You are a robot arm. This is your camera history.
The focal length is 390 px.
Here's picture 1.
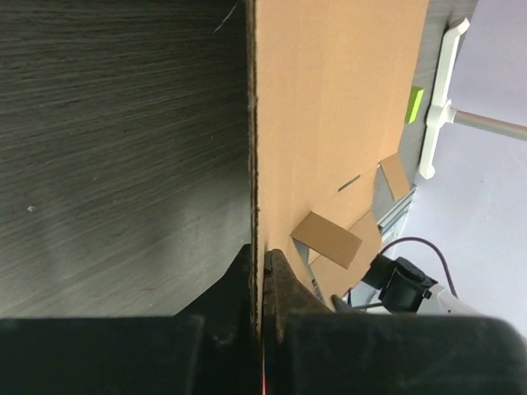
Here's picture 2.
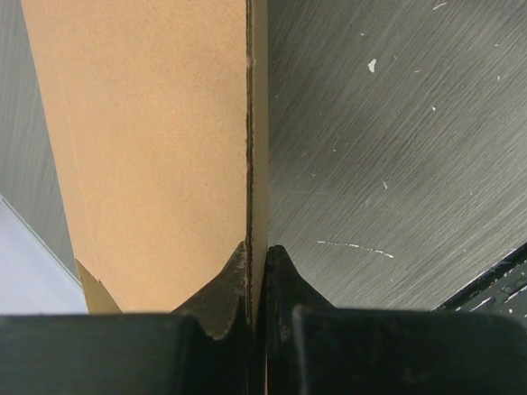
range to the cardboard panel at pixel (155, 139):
9 inches
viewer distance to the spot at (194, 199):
8 inches
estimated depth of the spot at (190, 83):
7 inches
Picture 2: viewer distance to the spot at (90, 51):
9 inches
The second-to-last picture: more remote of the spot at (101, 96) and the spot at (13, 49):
the spot at (101, 96)
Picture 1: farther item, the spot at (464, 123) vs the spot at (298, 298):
the spot at (464, 123)
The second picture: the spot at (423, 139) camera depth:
13 inches
